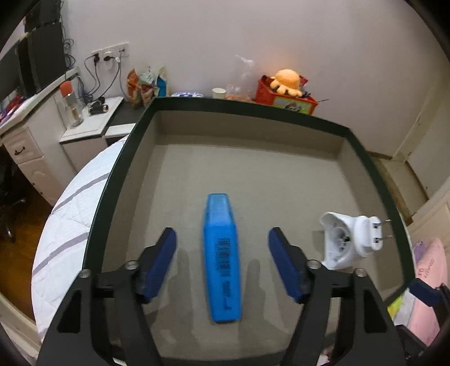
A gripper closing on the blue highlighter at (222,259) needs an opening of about 1.0 in.
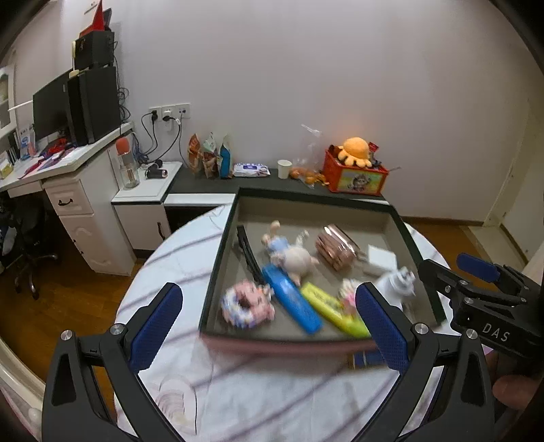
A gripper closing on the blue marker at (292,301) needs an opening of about 1.1 in.
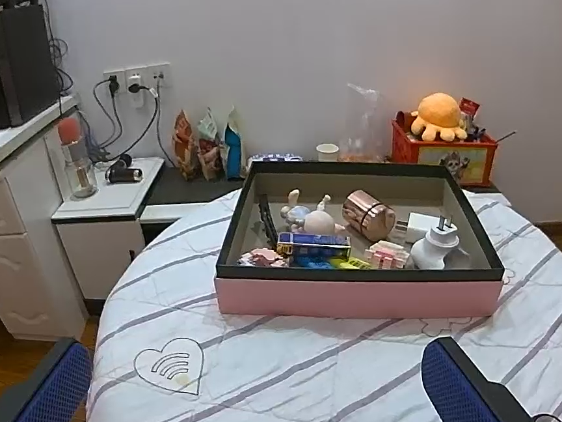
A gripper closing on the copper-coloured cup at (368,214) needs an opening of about 1.9 in.
